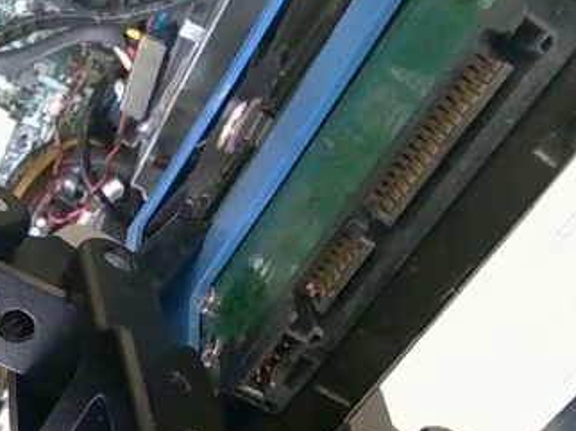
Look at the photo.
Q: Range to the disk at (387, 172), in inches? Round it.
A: Around 4 inches
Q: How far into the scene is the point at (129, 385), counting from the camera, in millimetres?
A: Around 84 millimetres
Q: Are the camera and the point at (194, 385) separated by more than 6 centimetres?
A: Yes
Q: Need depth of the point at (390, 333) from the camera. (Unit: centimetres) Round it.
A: Around 11 centimetres
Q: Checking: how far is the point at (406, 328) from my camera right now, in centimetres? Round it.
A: Around 11 centimetres
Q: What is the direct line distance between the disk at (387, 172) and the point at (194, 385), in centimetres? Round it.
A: Around 4 centimetres
